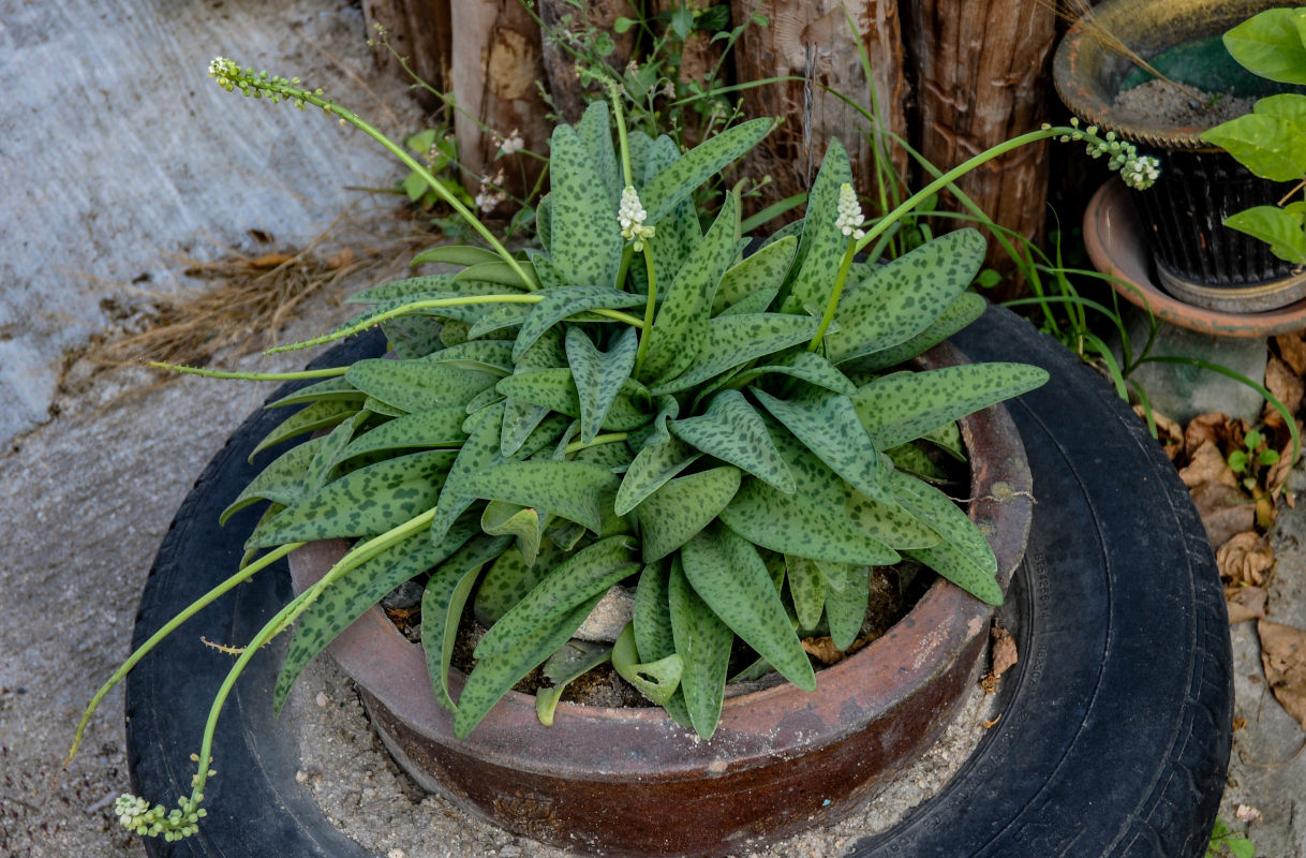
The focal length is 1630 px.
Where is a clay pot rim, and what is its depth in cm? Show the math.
Pixel: (739, 714)
Endpoints: (415, 730), (1006, 583)
Size in pixels = √((1006 - 415)² + (730 - 583)²) = 609 px
Physical size ≈ 31.1 cm
Distance = focal length · physical size / size in pixels = 1630 · 31.1 / 609 = 83.2 cm
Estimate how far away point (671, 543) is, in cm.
84.9
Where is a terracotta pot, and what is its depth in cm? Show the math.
Pixel: (750, 741)
Endpoints: (420, 782), (984, 647)
Size in pixels = √((984 - 420)² + (782 - 647)²) = 580 px
Physical size ≈ 30.0 cm
Distance = focal length · physical size / size in pixels = 1630 · 30.0 / 580 = 84.3 cm
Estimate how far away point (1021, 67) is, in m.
1.18
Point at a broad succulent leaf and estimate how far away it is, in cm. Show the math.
Pixel: (361, 502)
Endpoints: (247, 546), (454, 457)
Size in pixels = √((454 - 247)² + (546 - 457)²) = 225 px
Physical size ≈ 12.1 cm
Distance = focal length · physical size / size in pixels = 1630 · 12.1 / 225 = 87.7 cm
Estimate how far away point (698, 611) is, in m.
0.85
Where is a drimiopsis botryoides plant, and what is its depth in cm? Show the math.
Pixel: (622, 427)
Endpoints: (97, 694), (1147, 176)
Size in pixels = √((1147 - 97)² + (694 - 176)²) = 1171 px
Physical size ≈ 62.5 cm
Distance = focal length · physical size / size in pixels = 1630 · 62.5 / 1171 = 87.0 cm
